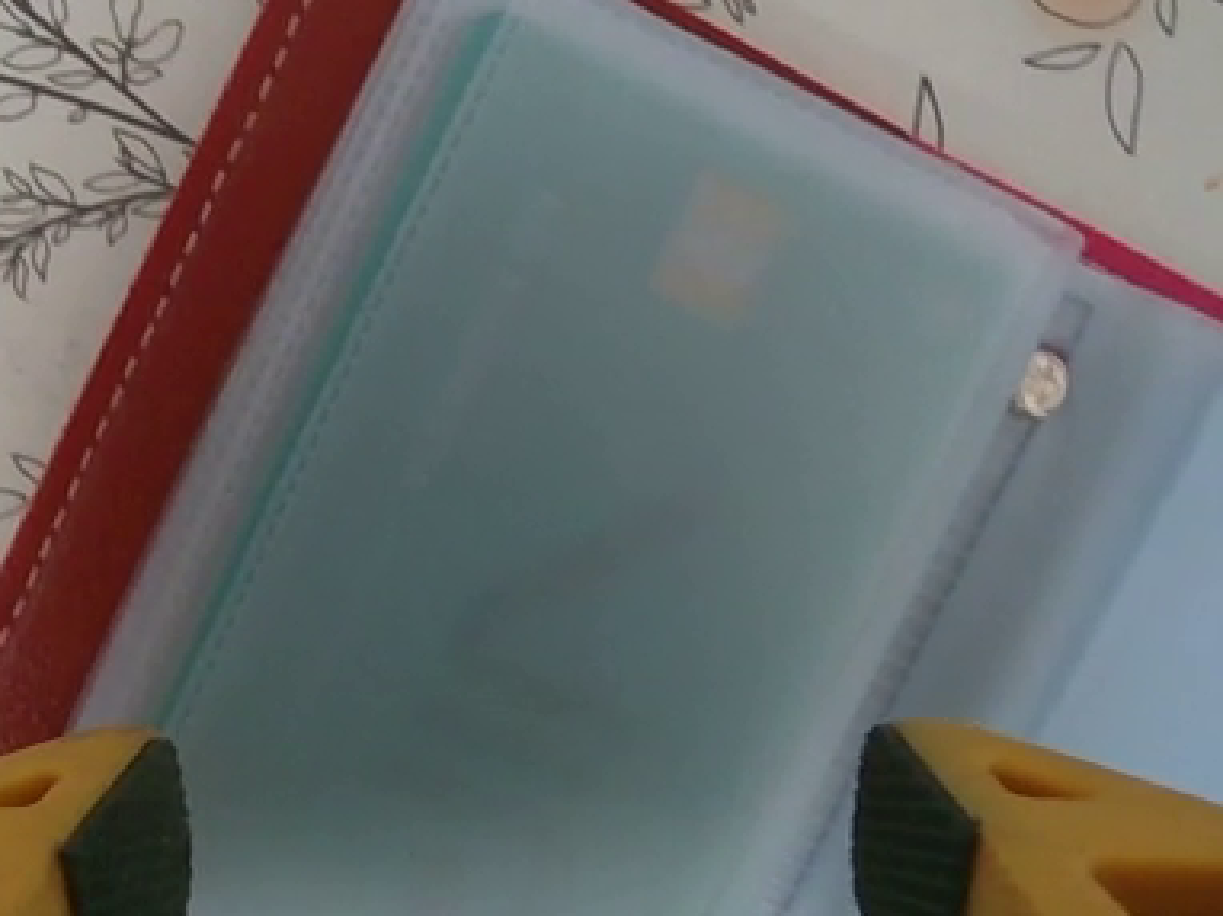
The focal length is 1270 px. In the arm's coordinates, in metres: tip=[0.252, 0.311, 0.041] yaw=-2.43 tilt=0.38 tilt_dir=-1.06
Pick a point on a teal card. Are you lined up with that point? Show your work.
Teal card: pixel (581, 526)
Spot straight below the gripper: (506, 694)
Offset right in the image ≈ 0.007 m
Offset up in the image ≈ 0.015 m
Image right, in the arm's axes = (cos(yaw), sin(yaw)) = (cos(-2.43), sin(-2.43)) = (-0.757, -0.653)
Image up, in the arm's axes = (-sin(yaw), cos(yaw)) = (0.653, -0.757)
Move = offset right · image right + offset up · image up = 0.007 · (-0.757, -0.653) + 0.015 · (0.653, -0.757) = (0.004, -0.016) m
Target = tip + move = (0.252, 0.311) + (0.004, -0.016) = (0.256, 0.295) m
Length of the move = √(0.004² + (-0.016)²) = 0.016 m
Lined up (within 0.02 m)? 0.016 < 0.02, so yes
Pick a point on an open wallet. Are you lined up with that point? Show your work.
Open wallet: pixel (209, 398)
Spot straight below the gripper: (506, 694)
Offset right in the image ≈ -0.026 m
Offset up in the image ≈ 0.026 m
Image right, in the arm's axes = (cos(yaw), sin(yaw)) = (cos(-2.43), sin(-2.43)) = (-0.757, -0.653)
Image up, in the arm's axes = (-sin(yaw), cos(yaw)) = (0.653, -0.757)
Move = offset right · image right + offset up · image up = -0.026 · (-0.757, -0.653) + 0.026 · (0.653, -0.757) = (0.037, -0.003) m
Target = tip + move = (0.252, 0.311) + (0.037, -0.003) = (0.289, 0.308) m
Length of the move = √(0.037² + (-0.003)²) = 0.037 m
Lined up (within 0.02 m)? 0.037 ≥ 0.02, so no
